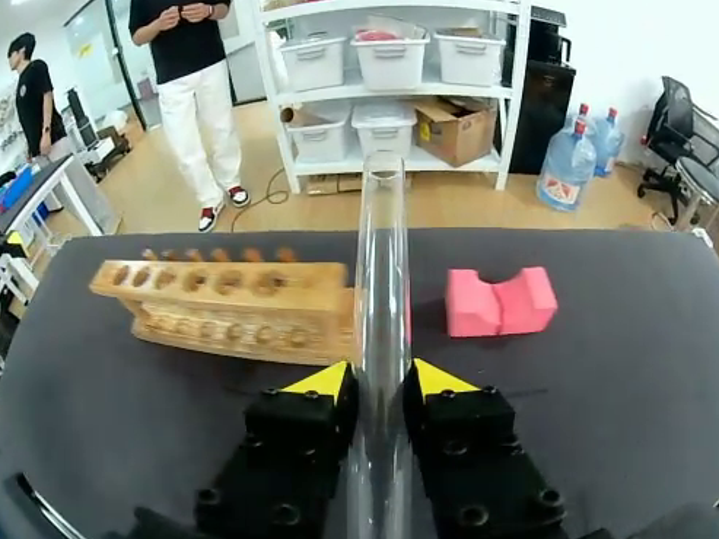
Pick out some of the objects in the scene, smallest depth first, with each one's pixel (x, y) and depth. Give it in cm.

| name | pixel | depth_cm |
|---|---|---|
| wooden test tube rack | [277, 312] | 16.9 |
| pink foam block | [525, 303] | 22.4 |
| white plastic storage bin | [387, 64] | 105.3 |
| white plastic storage bin | [464, 60] | 108.4 |
| white plastic storage bin | [317, 61] | 111.0 |
| white metal shelf | [353, 88] | 120.4 |
| large blue water bottle | [570, 159] | 126.2 |
| cardboard box | [457, 131] | 132.0 |
| white plastic storage bin | [384, 124] | 135.5 |
| white plastic storage bin | [327, 142] | 143.9 |
| large blue water bottle | [607, 139] | 148.3 |
| white metal shelf | [419, 159] | 152.5 |

